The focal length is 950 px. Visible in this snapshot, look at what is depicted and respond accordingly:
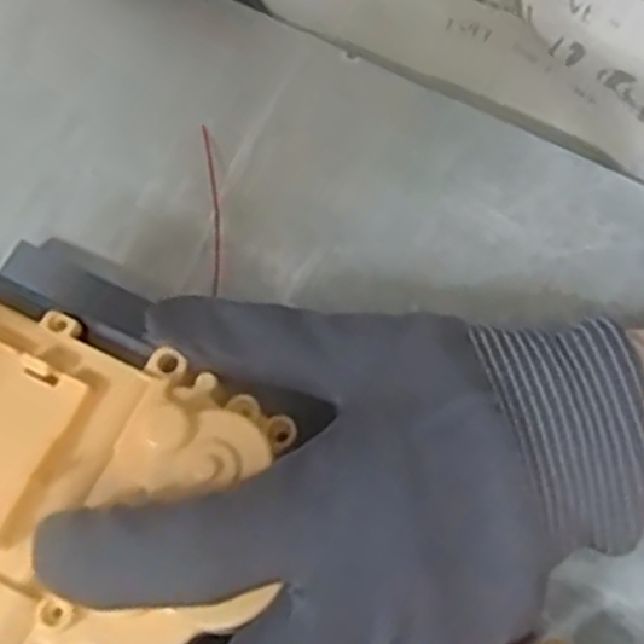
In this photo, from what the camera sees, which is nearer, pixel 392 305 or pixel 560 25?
pixel 560 25

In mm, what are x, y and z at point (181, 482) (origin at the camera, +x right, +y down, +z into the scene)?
(-30, 35, 212)

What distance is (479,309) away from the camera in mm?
287

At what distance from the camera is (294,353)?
230 mm

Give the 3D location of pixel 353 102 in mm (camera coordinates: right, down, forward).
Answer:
(11, -75, 317)

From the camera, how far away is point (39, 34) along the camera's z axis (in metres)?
0.34

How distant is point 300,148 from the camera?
312 millimetres

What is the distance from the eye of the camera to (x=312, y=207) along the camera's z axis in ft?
1.00

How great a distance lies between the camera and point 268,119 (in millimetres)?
318

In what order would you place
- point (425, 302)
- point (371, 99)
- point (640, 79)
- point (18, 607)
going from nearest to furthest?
point (18, 607)
point (640, 79)
point (425, 302)
point (371, 99)

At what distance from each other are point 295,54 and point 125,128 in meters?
0.06

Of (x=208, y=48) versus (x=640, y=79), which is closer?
(x=640, y=79)

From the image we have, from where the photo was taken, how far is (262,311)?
9.30 inches

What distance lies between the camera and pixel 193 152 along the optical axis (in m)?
0.32

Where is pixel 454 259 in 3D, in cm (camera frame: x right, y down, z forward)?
(4.2, -2.0, 29.4)

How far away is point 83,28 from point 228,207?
9.2cm

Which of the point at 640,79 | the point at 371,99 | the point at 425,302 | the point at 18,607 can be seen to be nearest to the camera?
the point at 18,607

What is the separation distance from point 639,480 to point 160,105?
199 mm

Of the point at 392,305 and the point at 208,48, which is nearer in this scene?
the point at 392,305

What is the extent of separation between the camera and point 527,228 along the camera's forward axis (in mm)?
297

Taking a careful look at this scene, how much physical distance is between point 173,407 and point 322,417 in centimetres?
3.6

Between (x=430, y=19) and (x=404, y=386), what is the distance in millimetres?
154

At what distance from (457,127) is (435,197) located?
1.09 inches
